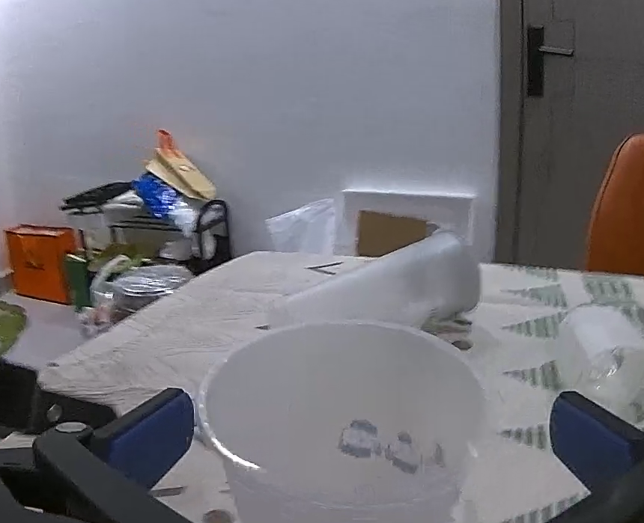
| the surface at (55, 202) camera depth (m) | 2.46 |
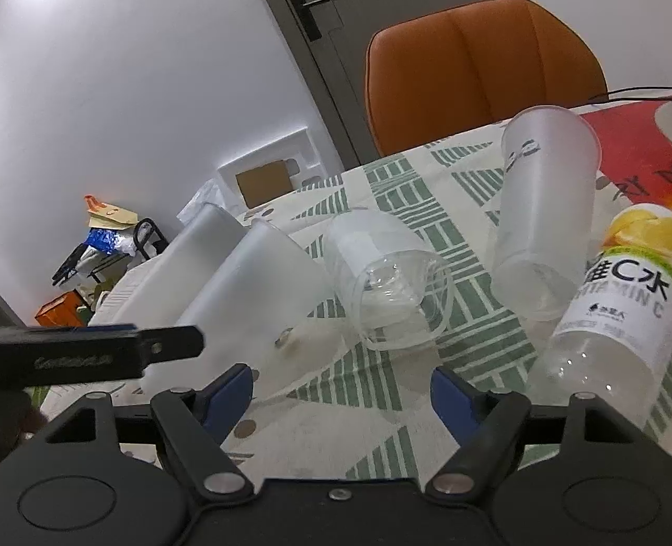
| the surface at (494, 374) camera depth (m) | 0.20 |
